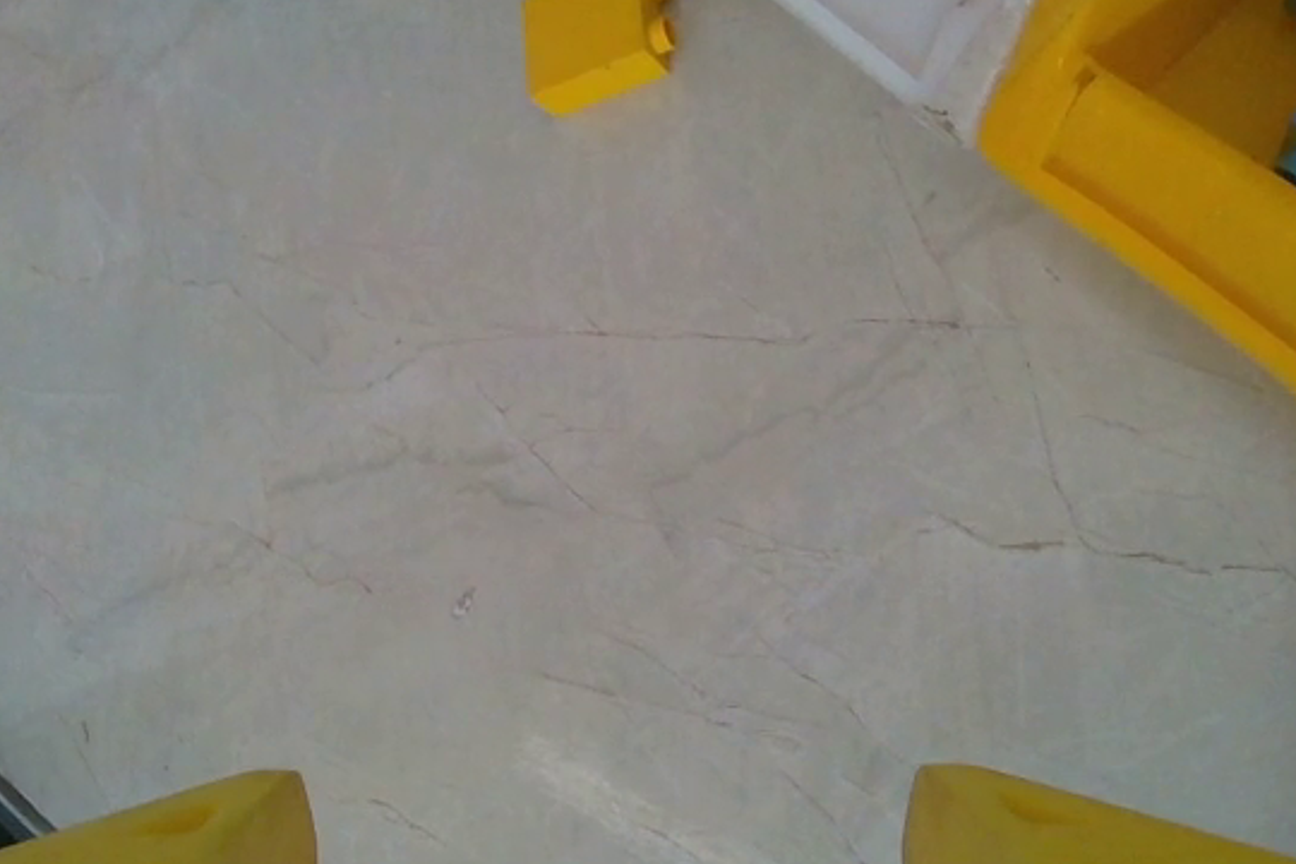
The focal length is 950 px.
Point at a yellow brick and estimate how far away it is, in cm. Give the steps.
Location: (598, 32)
Edges: (525, 61), (661, 6)
Apparent size = sqrt((661 - 525)**2 + (61 - 6)**2) = 147 px
Physical size ~ 4.1 cm
Distance from the camera = focal length * physical size / apparent size = 950 * 4.1 / 147 = 26.5 cm
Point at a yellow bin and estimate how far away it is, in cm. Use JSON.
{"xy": [1160, 75], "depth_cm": 19.5}
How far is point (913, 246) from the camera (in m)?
0.23
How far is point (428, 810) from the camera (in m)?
0.29
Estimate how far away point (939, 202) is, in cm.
22.5
